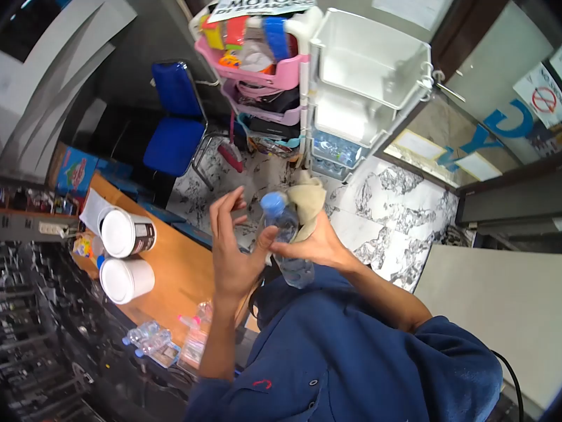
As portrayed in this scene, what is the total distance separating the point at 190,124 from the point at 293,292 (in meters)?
1.364

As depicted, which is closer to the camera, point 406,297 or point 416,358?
point 416,358

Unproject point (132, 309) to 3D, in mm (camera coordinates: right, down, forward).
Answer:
(-820, 542, 897)

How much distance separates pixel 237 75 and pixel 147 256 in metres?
0.903

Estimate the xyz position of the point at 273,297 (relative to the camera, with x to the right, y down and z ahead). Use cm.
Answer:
(-1.9, 22.8, 54.2)

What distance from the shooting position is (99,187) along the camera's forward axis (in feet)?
3.313

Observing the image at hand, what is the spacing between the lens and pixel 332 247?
34.5 centimetres

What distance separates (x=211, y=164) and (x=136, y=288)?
51.60 inches

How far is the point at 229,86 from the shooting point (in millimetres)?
880

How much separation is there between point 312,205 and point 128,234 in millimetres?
764

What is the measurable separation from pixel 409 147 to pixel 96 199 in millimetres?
2005

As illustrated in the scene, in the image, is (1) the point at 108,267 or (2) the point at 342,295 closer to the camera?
(2) the point at 342,295

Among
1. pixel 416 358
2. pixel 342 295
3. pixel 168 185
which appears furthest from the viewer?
pixel 168 185

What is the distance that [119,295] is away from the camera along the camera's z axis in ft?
2.231

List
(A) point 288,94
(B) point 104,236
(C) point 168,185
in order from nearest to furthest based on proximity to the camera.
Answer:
(B) point 104,236 < (A) point 288,94 < (C) point 168,185

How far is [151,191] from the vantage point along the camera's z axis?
1899mm

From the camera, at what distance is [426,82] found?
401mm

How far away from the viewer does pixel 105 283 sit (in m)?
0.715

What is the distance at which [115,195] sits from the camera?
38.93 inches

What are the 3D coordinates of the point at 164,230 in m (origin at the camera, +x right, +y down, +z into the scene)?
(-0.517, 0.088, 0.868)

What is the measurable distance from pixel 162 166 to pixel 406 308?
5.106 ft

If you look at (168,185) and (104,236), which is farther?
(168,185)

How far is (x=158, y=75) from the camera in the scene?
42.57 inches
